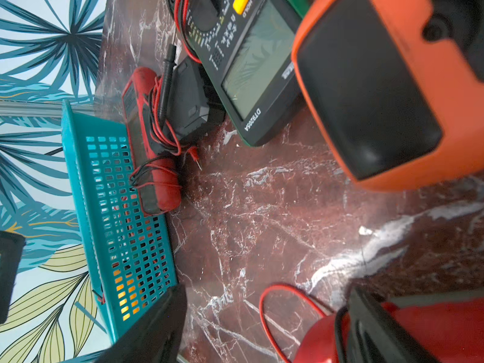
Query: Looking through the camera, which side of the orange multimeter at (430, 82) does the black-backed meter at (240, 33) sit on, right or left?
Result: left
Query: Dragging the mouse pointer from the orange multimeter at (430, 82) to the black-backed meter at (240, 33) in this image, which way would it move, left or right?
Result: left
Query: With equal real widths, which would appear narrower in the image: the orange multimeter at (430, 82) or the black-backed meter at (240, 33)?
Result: the black-backed meter
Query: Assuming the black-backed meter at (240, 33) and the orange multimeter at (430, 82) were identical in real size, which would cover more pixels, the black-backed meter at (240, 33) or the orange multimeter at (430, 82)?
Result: the orange multimeter
